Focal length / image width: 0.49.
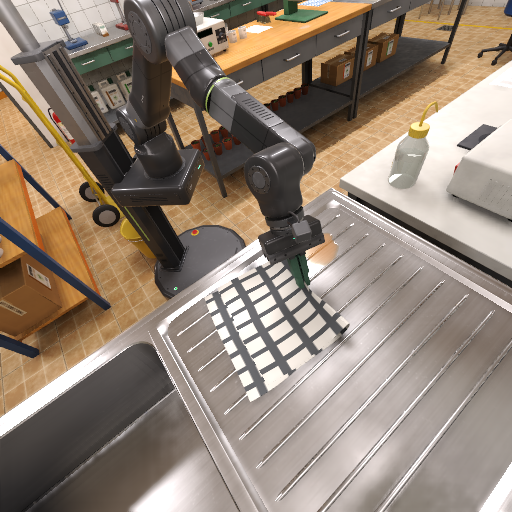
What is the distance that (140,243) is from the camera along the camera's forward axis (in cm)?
173.4

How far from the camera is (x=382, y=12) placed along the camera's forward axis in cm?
208.1

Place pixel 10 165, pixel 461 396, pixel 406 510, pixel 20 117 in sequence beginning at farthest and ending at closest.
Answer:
1. pixel 20 117
2. pixel 10 165
3. pixel 461 396
4. pixel 406 510

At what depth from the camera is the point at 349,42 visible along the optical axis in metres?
3.98

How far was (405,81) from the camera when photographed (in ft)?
9.70

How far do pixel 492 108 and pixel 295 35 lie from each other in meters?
1.40

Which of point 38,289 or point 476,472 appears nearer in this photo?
point 476,472

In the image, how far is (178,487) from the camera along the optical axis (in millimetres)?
612

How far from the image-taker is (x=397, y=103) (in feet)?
8.84

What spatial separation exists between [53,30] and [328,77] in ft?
9.57

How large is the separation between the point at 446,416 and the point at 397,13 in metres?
3.01

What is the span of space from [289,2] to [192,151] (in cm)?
183.0

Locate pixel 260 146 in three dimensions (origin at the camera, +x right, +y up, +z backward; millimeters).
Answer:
(8, 199, -478)

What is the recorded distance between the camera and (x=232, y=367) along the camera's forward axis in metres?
0.49

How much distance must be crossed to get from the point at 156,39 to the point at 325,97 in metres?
2.57

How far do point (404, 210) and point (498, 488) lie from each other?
55.7 centimetres

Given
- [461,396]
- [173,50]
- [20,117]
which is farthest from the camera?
[20,117]

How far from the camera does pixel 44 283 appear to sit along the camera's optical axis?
61.07 inches

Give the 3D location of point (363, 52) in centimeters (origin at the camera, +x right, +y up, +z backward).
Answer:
(90.2, 170.8, -220.8)

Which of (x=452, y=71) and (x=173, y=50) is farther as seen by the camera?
(x=452, y=71)

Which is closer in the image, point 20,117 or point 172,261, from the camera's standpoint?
point 172,261

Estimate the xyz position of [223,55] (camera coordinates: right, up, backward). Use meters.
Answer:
(-0.214, 1.322, -1.735)

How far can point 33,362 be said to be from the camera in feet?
5.08
